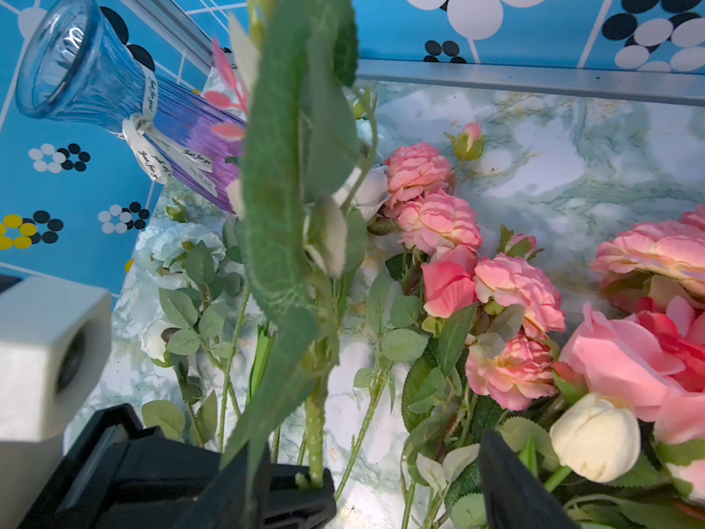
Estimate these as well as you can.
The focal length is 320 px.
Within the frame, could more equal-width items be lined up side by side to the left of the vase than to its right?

No.

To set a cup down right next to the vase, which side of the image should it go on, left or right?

Left.

